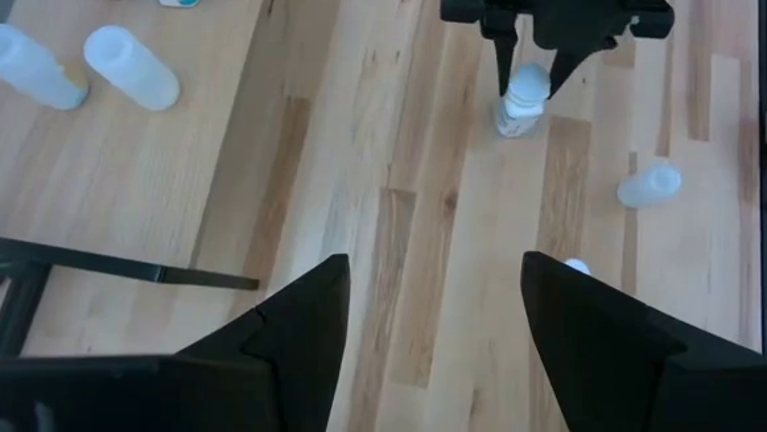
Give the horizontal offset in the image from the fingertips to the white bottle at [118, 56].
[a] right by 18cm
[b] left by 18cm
b
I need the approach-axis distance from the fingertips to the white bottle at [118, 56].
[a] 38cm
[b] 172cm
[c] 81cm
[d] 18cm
d
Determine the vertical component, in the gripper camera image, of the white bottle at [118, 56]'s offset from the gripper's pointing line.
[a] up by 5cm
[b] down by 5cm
a
